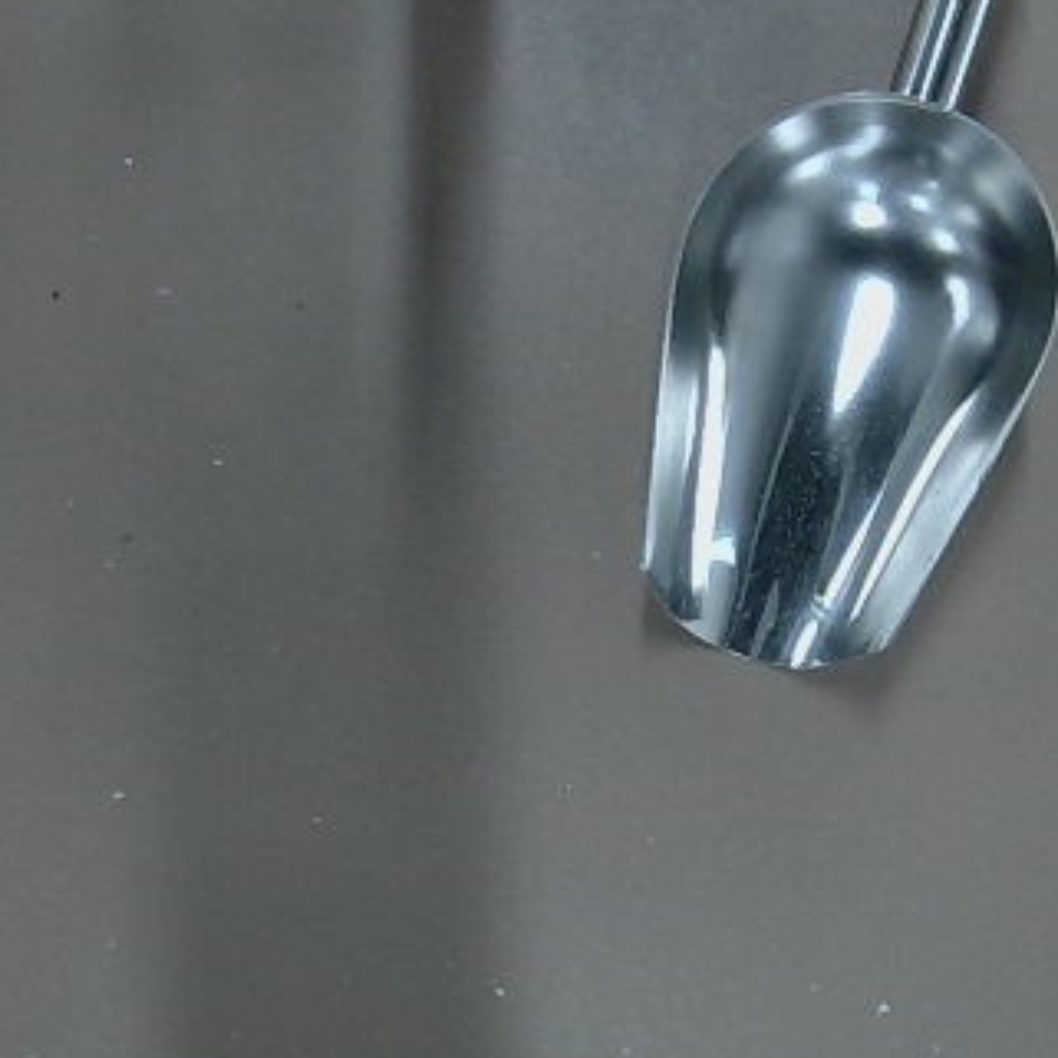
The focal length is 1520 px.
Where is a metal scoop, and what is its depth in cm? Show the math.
Pixel: (868, 285)
Edges: (714, 184), (1055, 277)
Span in the image = √((1055 - 714)² + (277 - 184)²) = 353 px
Real span ≈ 8.7 cm
Depth = focal length × real span / span in the image = 1520 × 8.7 / 353 = 37.5 cm
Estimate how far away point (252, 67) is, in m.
0.427
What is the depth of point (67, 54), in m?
0.429
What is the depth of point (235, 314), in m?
0.421
